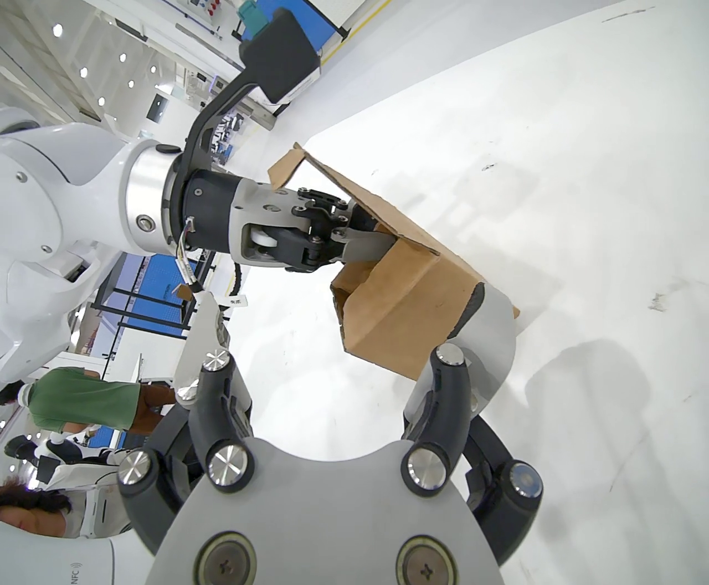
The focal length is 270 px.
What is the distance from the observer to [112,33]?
3.276 m

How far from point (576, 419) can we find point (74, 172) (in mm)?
318

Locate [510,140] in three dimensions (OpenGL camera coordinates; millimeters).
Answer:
(147, 122, -216)

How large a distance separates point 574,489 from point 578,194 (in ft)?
0.570

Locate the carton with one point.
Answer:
(399, 311)

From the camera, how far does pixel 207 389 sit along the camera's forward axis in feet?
0.255

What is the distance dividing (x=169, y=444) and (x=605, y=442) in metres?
0.189

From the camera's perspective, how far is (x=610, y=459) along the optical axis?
0.373ft

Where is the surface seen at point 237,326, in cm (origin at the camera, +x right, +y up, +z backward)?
(-25.5, -10.6, -65.7)

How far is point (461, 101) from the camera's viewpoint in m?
0.279

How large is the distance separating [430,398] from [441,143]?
11.60 inches

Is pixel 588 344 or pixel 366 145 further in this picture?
pixel 366 145

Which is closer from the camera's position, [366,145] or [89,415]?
[366,145]

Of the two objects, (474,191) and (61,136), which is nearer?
(61,136)

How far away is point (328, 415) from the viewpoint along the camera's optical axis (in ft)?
0.944

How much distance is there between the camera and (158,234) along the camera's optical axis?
16.5 cm

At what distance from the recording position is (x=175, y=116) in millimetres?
4144

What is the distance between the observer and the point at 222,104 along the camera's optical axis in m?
0.157
